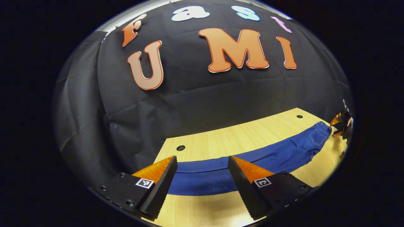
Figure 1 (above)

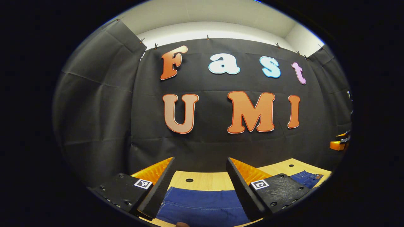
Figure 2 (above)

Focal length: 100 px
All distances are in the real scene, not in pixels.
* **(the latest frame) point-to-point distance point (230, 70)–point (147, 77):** 28.6 inches
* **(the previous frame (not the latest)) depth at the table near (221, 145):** 20.6 inches
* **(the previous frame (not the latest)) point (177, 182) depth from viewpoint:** 12.5 inches
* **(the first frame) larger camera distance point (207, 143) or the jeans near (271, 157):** point (207, 143)
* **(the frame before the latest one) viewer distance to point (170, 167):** 4.4 inches
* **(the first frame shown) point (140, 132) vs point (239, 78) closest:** point (239, 78)
